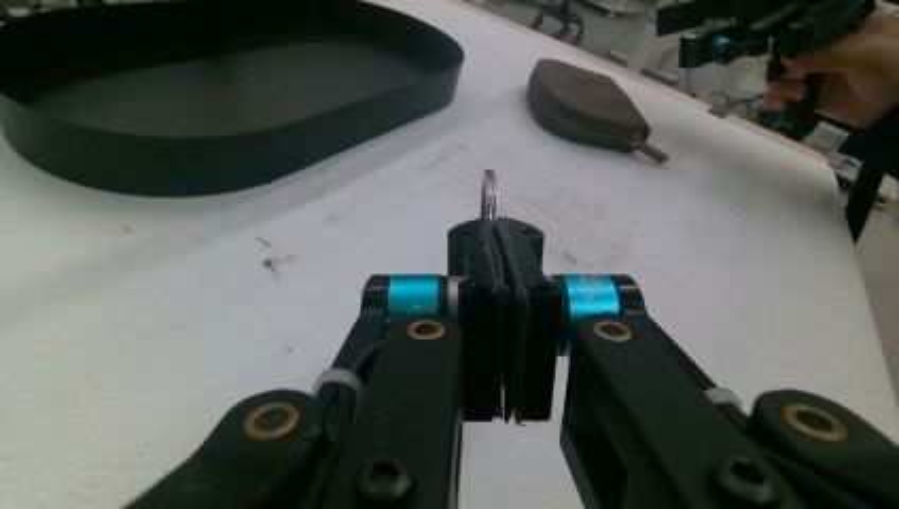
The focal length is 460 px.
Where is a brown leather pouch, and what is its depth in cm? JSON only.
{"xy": [586, 111], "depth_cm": 34.1}
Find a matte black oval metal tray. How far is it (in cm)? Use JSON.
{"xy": [177, 98], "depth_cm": 26.2}
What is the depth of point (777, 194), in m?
0.39
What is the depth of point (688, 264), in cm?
26.8
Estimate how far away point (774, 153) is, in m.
0.47
